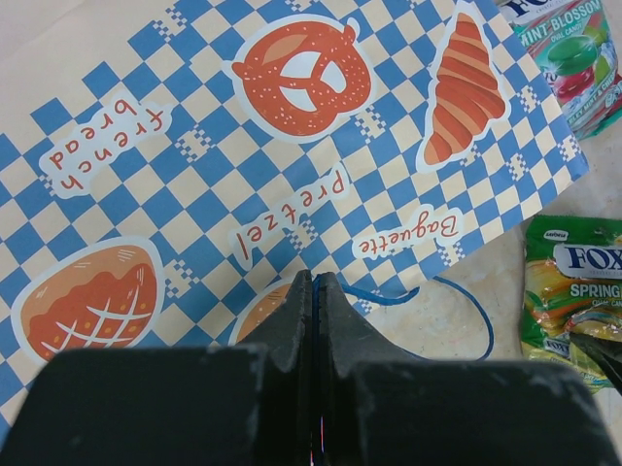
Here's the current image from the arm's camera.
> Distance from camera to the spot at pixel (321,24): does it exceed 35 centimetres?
no
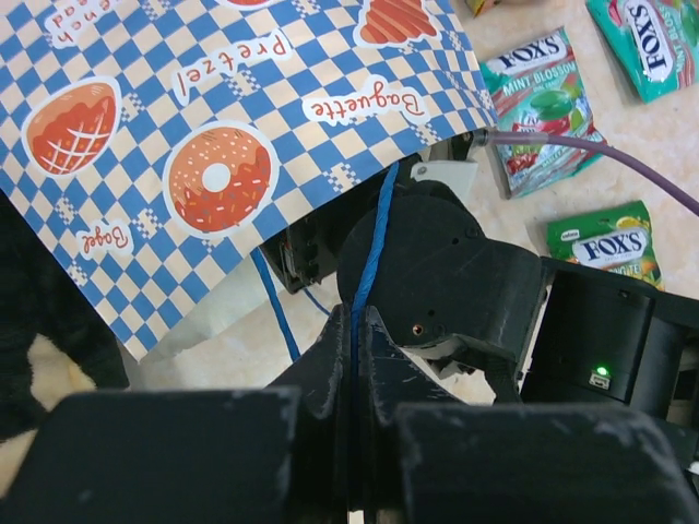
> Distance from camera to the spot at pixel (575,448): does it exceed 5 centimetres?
no
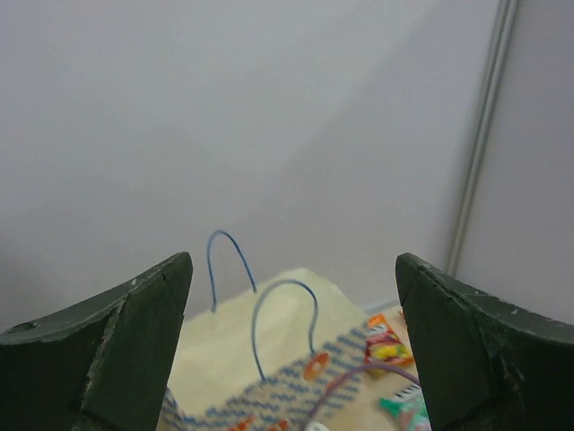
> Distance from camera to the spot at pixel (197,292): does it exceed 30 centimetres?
yes
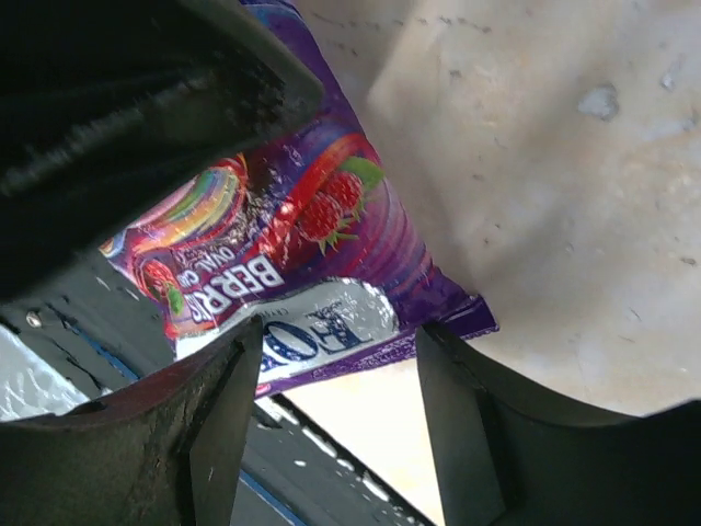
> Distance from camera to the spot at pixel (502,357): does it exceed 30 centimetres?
no
